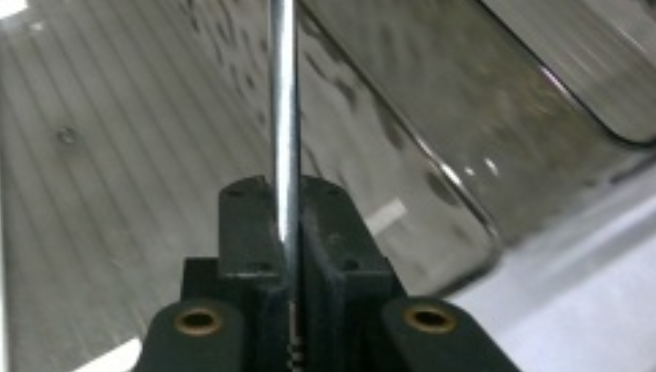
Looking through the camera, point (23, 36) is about 0.245 meters away.
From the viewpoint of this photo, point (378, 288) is 0.080 meters away.
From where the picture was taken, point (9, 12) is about 0.250 meters away.
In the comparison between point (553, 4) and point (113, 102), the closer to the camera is point (113, 102).
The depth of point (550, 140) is 0.203 meters.
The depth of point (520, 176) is 0.220 meters.
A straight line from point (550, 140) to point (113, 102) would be 0.165 meters long.
